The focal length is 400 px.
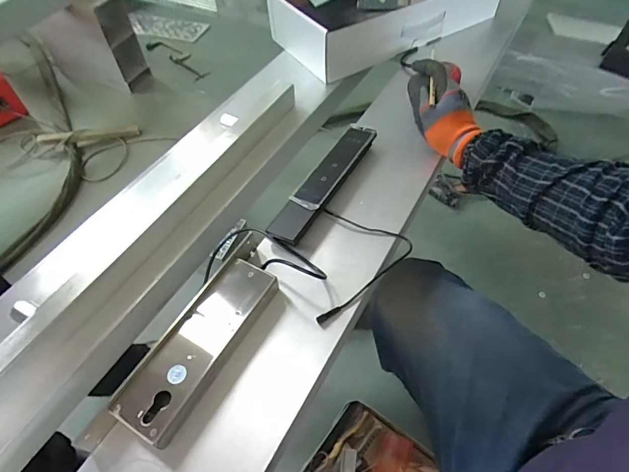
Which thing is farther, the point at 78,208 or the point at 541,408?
the point at 78,208

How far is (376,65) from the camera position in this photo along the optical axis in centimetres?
77.9

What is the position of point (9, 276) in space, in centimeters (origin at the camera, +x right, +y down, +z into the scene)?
(-90.1, 12.0, 117.8)

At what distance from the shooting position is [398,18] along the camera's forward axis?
685mm

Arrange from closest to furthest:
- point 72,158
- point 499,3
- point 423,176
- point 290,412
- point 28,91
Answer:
point 290,412 → point 423,176 → point 499,3 → point 72,158 → point 28,91

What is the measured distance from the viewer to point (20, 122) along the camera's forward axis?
1511 mm

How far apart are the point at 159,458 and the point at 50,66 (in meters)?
1.966

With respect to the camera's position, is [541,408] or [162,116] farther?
[162,116]

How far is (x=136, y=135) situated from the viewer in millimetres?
1502

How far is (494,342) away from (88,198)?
124.1 centimetres

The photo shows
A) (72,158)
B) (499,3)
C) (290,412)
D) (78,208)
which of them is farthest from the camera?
(72,158)

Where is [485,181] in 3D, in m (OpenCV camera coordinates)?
(0.230, -0.073, 0.534)

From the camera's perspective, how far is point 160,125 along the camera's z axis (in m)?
1.669

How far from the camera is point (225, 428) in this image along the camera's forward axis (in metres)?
0.384

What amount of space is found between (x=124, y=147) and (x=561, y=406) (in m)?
1.533

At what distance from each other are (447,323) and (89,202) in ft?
3.766

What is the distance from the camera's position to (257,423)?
388 millimetres

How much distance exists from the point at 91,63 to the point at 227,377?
1.664 m

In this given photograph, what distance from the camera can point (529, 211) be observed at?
496 millimetres

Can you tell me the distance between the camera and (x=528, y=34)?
35.29 inches

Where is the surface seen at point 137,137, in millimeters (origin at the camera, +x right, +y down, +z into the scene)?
(-669, -371, 1502)

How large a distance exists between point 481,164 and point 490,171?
1.5 centimetres

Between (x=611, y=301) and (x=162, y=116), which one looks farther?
(x=162, y=116)
